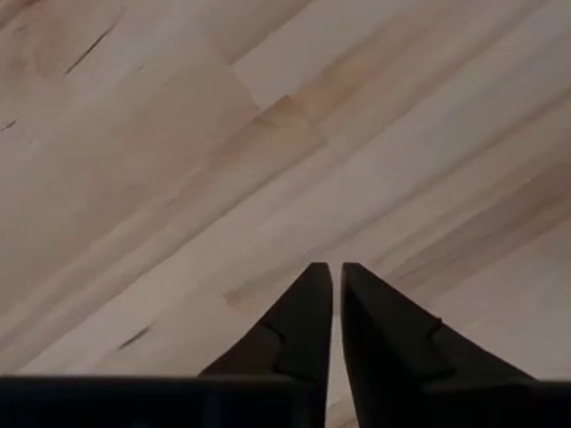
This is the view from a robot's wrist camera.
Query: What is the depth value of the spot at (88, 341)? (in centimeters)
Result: 23.3 centimeters.
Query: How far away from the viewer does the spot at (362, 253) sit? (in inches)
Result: 8.4 inches.
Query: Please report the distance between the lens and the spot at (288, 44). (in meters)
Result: 0.184 meters.
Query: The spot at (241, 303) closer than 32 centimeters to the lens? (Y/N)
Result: Y.
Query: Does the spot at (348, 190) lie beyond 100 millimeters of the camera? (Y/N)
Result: Y.
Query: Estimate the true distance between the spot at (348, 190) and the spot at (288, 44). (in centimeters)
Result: 6.5 centimeters.
